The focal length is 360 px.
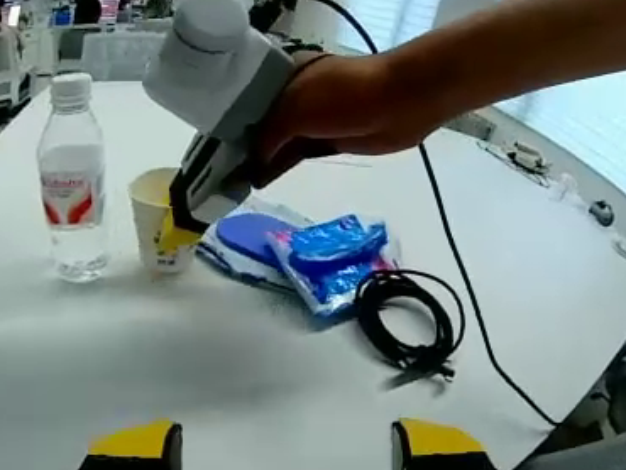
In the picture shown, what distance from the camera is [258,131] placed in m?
0.20

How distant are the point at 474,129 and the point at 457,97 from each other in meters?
2.61

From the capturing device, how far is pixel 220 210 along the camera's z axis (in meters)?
0.24

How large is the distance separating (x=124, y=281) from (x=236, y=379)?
0.450ft

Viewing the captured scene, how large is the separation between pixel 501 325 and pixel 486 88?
0.33 meters

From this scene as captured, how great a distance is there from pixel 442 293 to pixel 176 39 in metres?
0.38

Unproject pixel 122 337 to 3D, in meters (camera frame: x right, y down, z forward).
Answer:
(-0.145, 0.076, 0.237)

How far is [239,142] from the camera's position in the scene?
20.8 cm

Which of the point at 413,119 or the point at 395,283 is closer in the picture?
the point at 413,119

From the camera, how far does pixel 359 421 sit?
9.28 inches

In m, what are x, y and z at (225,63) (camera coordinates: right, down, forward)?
(-0.043, -0.090, 0.166)

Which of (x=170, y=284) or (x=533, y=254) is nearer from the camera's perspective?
(x=170, y=284)

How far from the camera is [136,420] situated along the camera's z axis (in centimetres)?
18.8

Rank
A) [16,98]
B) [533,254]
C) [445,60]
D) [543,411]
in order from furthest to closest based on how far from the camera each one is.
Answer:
[16,98]
[533,254]
[543,411]
[445,60]

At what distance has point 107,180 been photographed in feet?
1.37

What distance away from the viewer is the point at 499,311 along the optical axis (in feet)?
1.34

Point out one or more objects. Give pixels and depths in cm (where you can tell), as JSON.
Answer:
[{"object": "paper cup", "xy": [159, 218], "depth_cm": 26.5}, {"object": "clear water bottle", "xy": [75, 180]}, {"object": "white counter", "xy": [75, 374], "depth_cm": 19.6}, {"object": "coiled black cable", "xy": [410, 320]}]

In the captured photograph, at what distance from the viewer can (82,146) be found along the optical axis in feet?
0.69
